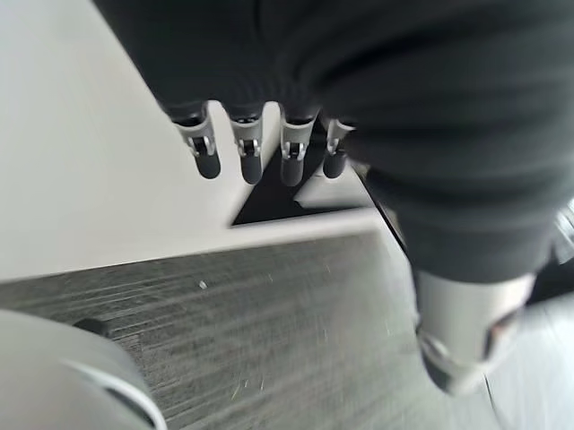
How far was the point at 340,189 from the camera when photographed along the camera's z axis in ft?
2.151

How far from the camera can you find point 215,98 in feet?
0.280

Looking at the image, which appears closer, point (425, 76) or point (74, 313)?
point (425, 76)

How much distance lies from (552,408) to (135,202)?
63.28 inches

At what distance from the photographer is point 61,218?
1.354 ft

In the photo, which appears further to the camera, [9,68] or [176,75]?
[9,68]

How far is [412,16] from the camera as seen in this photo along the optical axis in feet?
0.144

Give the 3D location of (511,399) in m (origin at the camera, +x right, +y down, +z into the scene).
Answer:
(0.791, 0.606, 0.978)

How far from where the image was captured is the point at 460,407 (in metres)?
0.852

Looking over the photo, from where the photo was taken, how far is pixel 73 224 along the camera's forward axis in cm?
43.5

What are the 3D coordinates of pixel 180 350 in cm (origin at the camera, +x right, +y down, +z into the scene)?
(-21.8, 24.1, 56.0)

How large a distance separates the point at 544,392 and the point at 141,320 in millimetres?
1502

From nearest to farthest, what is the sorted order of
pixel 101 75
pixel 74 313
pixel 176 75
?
pixel 176 75 → pixel 101 75 → pixel 74 313

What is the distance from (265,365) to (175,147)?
0.496 metres

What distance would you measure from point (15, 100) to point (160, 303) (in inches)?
16.86

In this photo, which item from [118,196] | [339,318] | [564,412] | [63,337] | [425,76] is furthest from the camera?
[564,412]

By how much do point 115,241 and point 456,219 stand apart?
583mm

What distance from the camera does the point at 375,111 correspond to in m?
0.060

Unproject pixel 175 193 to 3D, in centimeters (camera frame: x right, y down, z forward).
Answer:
(-18.6, -6.1, 45.3)

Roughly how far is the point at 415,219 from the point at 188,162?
389mm

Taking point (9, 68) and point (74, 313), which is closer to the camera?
point (9, 68)

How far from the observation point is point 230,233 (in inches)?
25.98

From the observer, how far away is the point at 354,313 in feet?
2.710
